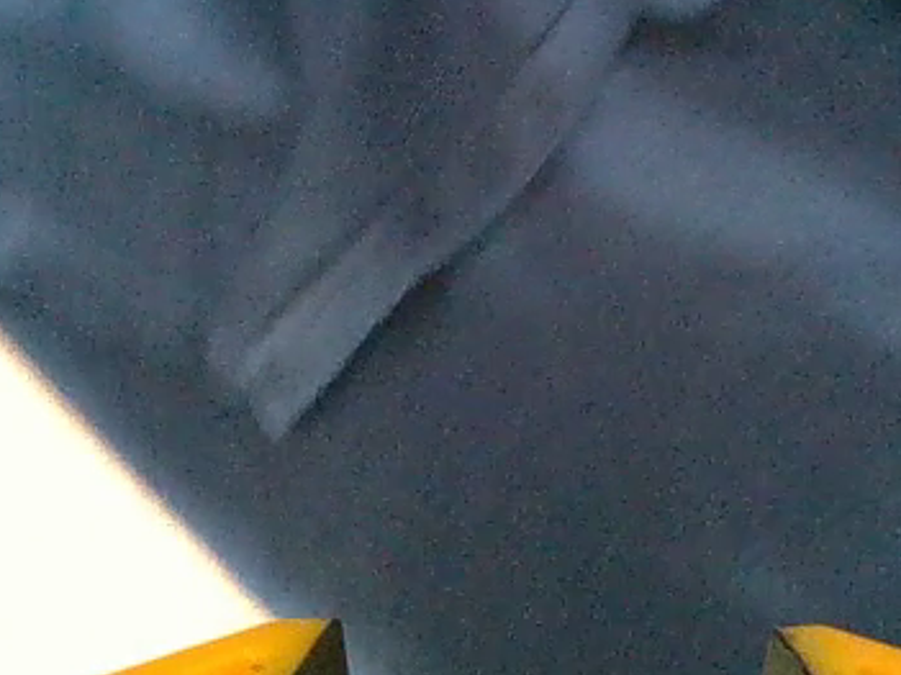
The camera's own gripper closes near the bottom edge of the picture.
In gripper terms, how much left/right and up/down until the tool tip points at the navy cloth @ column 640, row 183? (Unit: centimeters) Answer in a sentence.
The gripper is lined up with the navy cloth once it moves 1.3 centimetres right and 2.1 centimetres up.
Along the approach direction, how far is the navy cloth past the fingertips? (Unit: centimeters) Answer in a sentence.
Along the gripper's pointing direction, the navy cloth lies ahead of the fingertips by 7.6 centimetres.
